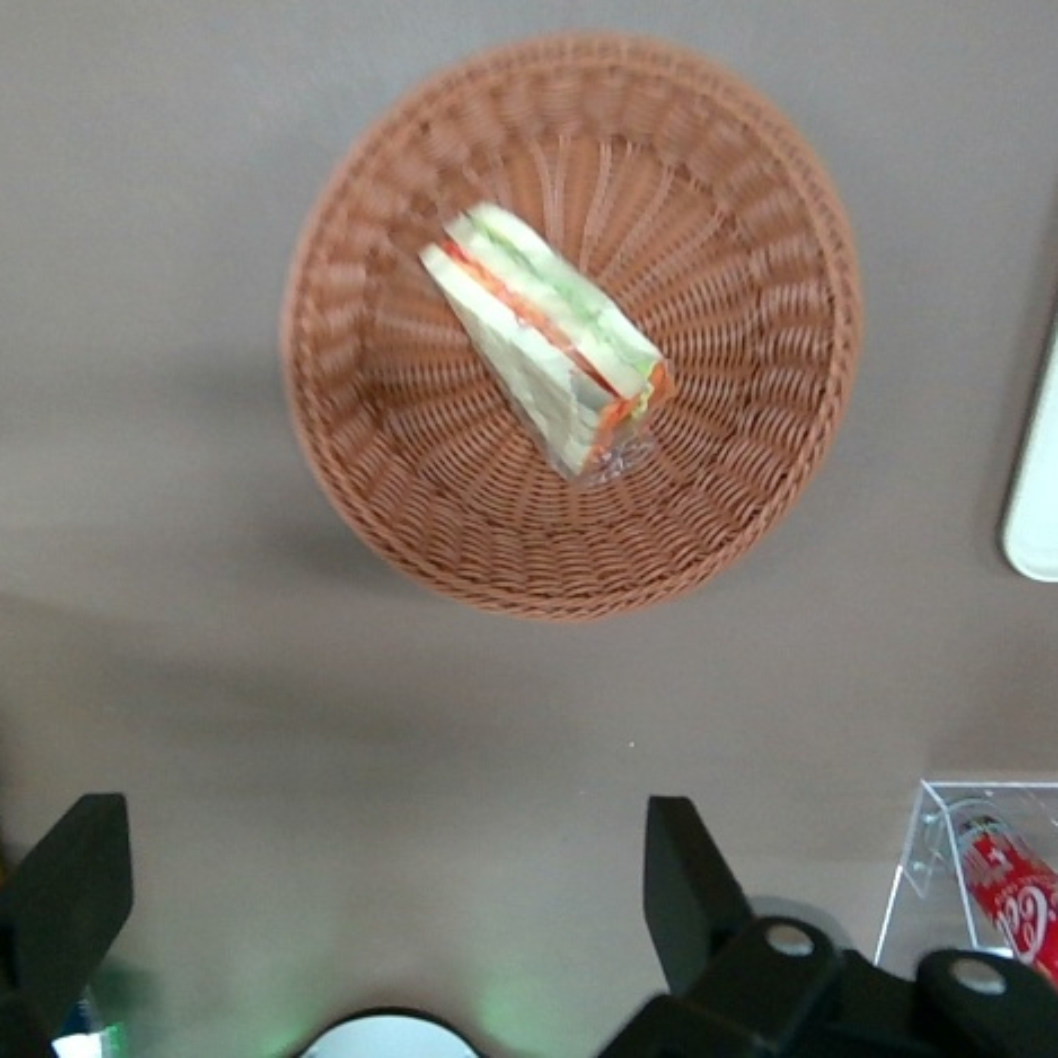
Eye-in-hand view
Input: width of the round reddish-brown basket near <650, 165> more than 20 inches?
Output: No.
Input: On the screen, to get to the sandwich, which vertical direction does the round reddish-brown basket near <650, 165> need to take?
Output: Down.
